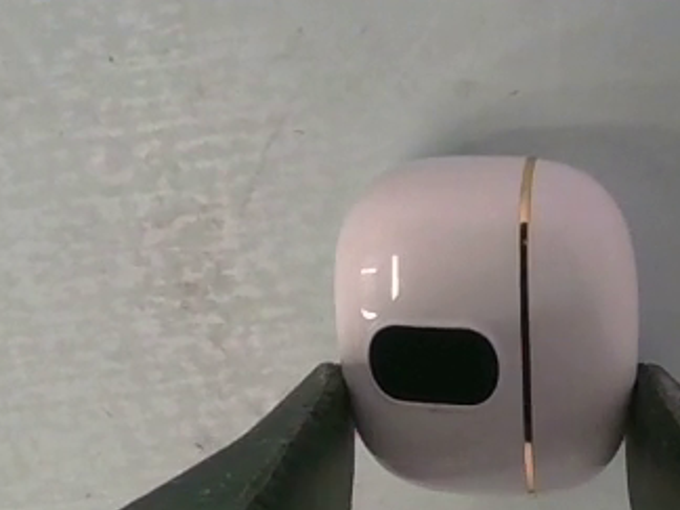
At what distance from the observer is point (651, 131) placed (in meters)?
0.131

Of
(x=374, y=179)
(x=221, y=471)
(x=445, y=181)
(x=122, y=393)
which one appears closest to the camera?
(x=221, y=471)

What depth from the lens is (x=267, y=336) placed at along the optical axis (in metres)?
0.162

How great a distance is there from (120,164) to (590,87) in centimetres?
7.8

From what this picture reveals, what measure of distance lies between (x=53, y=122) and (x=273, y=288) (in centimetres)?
4.5

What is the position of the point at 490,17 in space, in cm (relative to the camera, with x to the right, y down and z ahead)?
(2.2, -3.5, 13.2)

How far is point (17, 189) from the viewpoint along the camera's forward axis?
0.541ft

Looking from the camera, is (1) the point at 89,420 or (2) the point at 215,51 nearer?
(2) the point at 215,51

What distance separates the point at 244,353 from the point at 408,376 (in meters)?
0.044

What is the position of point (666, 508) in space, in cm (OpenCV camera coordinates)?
(3.9, 3.0, 10.2)

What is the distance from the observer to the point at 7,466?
0.187 metres

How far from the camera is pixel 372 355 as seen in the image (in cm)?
12.9

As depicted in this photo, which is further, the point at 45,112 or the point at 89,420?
the point at 89,420

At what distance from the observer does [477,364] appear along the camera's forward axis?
0.125m

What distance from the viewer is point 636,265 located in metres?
0.138

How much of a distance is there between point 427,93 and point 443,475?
58mm

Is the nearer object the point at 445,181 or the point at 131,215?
the point at 445,181

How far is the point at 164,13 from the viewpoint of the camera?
0.146 m

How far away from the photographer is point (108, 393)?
0.175 m

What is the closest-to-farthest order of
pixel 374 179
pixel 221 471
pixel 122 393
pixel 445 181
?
pixel 221 471 → pixel 445 181 → pixel 374 179 → pixel 122 393

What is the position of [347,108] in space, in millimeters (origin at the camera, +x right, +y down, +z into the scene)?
(2, -23, 143)

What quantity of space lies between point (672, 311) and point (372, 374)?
0.164 ft

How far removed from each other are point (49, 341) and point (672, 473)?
0.118 meters
